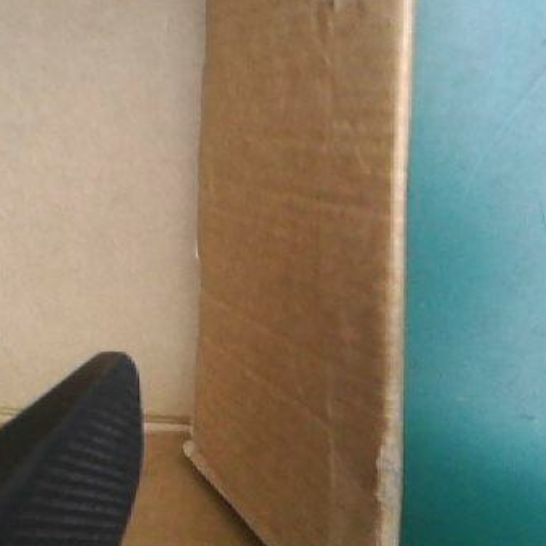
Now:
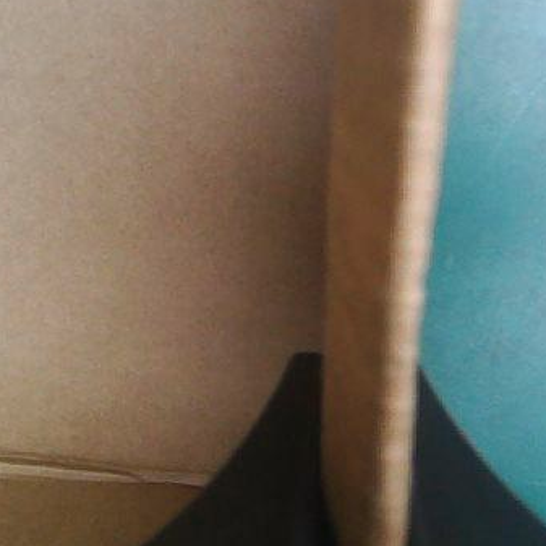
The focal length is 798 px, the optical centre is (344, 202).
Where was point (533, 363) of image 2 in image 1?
[510, 328]
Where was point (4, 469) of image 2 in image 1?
[165, 425]
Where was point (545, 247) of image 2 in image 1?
[508, 247]
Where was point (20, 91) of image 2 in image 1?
[178, 172]
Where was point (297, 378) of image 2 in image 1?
on the gripper
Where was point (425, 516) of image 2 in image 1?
on the gripper
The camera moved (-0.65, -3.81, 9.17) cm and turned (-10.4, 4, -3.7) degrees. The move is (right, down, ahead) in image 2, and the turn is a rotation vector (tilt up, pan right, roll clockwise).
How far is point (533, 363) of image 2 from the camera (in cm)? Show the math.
Same point in image 1: (510, 328)
Lens distortion: small
Corrected for the turn = (510, 328) rotated by (10.4, -4, 3.7) degrees = (447, 190)
Disparity in y = 190 - 363 = -173 px
Pixels from centre = 190 - 202 = -12 px
Depth = (focal length * move down - pixels from centre * move ahead) / disparity = (798 * (-3.81) - (-12) * 9.17) / (-173) = (-3040.38 - (-110.04)) / (-173) = -2930.34 / (-173) = 16.9 cm
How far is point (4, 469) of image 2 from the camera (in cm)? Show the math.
Same point in image 1: (165, 425)
Lens distortion: small
Corrected for the turn = (165, 425) rotated by (10.4, -4, 3.7) degrees = (103, 264)
Disparity in y = 264 - 469 = -205 px
Pixels from centre = 264 - 202 = 62 px
Depth = (focal length * move down - pixels from centre * move ahead) / disparity = (798 * (-3.81) - 62 * 9.17) / (-205) = (-3040.38 - 568.54) / (-205) = -3608.92 / (-205) = 17.6 cm
